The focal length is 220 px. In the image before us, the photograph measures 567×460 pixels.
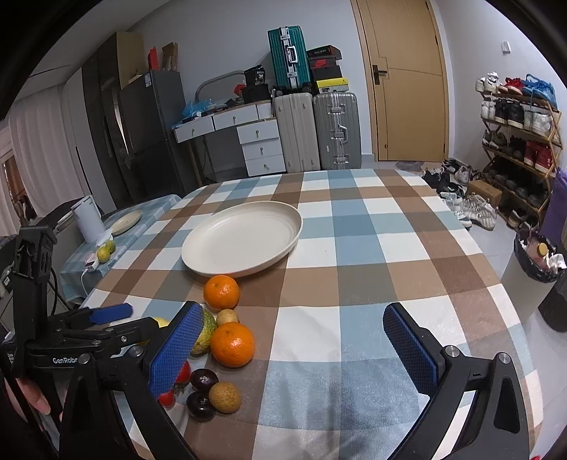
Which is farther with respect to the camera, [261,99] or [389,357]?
[261,99]

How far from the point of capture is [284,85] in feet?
4.547

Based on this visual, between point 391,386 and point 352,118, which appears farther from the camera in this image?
point 352,118

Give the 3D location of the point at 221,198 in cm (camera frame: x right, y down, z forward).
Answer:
(-18.6, -11.9, 53.3)

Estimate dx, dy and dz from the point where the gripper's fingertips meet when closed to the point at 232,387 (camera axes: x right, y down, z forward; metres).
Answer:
(-0.049, 0.076, 0.009)

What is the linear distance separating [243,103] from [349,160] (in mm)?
1064

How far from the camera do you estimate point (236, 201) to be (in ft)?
1.633

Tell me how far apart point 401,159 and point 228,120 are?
5.871ft

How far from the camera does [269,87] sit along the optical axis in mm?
1483

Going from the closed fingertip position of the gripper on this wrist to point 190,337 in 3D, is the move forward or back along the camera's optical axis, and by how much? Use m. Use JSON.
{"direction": "back", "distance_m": 0.037}

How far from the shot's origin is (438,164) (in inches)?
73.80

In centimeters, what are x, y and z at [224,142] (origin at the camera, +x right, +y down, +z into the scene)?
(-74.2, -109.8, 207.4)

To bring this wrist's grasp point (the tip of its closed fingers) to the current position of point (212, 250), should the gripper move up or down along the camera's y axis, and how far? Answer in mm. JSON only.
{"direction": "up", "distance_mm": 27}

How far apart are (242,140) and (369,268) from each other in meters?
1.736

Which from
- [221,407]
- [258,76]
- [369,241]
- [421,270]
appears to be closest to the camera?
[221,407]

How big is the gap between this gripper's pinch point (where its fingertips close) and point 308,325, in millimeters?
89

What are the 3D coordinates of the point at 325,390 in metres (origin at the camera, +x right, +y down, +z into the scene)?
(0.026, 0.120, 0.148)

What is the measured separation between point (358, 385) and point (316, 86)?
1897mm

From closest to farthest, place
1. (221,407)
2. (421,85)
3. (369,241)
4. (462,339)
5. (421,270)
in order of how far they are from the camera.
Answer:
(221,407) < (462,339) < (421,270) < (369,241) < (421,85)

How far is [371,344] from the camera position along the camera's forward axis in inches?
6.93

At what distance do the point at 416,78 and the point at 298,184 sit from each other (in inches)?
85.91

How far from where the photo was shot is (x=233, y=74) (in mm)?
1602

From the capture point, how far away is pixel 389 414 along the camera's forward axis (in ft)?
0.386

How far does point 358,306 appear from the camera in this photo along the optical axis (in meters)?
0.214

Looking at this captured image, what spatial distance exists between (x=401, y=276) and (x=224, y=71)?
7.905 ft

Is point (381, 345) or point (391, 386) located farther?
point (381, 345)

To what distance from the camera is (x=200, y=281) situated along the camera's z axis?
28.3 cm
